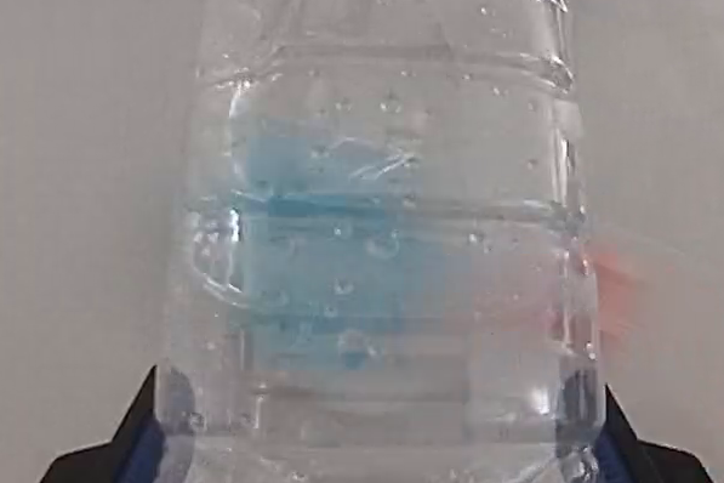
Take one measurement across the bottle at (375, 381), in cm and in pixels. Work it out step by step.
Actual span ≈ 6.1 cm
Endpoints: (158, 381), (602, 381)
Apparent span = 602 - 158 = 444 px
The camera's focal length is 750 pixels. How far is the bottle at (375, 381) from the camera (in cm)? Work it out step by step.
Depth = focal length · actual span / apparent span = 750 · 6.1 / 444 = 10.3 cm
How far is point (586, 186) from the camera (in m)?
0.369
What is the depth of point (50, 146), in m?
0.381
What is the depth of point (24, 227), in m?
0.356
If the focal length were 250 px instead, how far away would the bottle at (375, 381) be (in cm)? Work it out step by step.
Depth = focal length · actual span / apparent span = 250 · 6.1 / 444 = 3.4 cm
